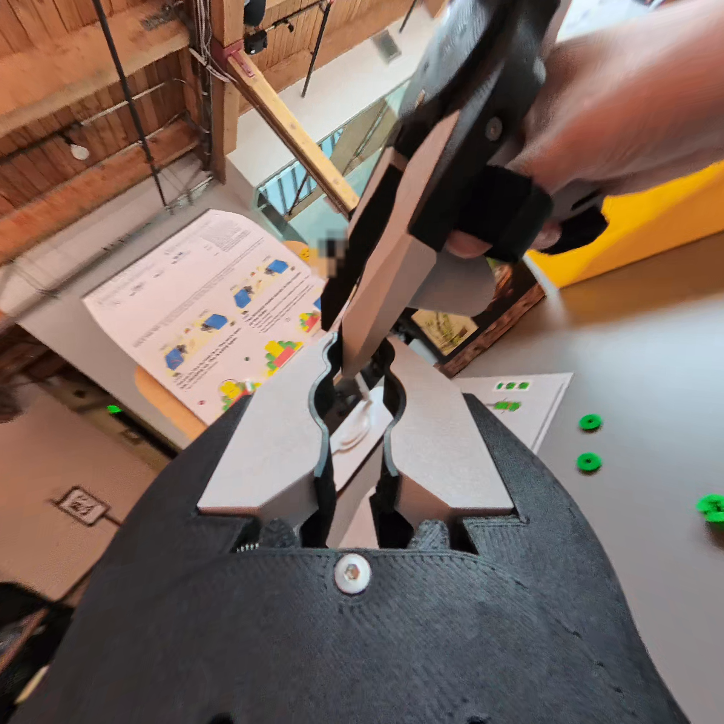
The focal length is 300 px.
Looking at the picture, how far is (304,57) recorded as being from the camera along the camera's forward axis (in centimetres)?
429.0

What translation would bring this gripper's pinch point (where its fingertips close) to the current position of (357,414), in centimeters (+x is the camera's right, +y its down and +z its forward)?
(-0.9, 12.1, 46.1)

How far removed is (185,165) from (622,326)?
5405 millimetres

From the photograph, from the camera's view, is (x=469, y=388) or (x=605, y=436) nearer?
(x=605, y=436)

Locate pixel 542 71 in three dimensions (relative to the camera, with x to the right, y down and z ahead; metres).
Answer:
(0.052, -0.084, 0.088)

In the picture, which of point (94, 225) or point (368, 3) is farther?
point (368, 3)

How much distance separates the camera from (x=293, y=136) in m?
2.86

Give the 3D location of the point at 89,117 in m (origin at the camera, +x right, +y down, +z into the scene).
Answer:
(-2.529, -2.277, 2.823)

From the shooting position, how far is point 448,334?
461mm

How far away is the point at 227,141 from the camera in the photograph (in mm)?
3631

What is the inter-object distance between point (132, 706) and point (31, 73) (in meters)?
3.71

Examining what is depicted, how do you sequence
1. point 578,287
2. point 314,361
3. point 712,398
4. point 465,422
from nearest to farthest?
point 465,422, point 314,361, point 712,398, point 578,287

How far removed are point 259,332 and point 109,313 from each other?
23.0cm

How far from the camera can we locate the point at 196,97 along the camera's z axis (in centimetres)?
332.2

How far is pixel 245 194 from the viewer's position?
4268mm

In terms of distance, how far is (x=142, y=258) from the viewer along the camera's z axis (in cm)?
56.2

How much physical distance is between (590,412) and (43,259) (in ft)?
17.27

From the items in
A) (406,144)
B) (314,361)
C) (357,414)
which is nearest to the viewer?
(314,361)

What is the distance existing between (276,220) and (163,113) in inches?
63.44

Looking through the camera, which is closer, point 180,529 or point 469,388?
point 180,529

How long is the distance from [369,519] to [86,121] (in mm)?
4266

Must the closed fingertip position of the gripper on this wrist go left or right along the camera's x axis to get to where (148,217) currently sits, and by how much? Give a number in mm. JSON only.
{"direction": "left", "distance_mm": 2770}

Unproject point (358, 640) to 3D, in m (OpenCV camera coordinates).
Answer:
(-0.001, 0.040, 0.043)

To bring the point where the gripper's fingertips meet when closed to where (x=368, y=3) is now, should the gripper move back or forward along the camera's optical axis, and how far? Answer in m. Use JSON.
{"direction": "forward", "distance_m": 4.452}

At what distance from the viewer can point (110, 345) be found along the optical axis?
3775 mm

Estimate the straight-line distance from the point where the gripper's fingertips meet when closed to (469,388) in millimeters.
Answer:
319

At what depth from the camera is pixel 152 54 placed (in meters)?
2.48
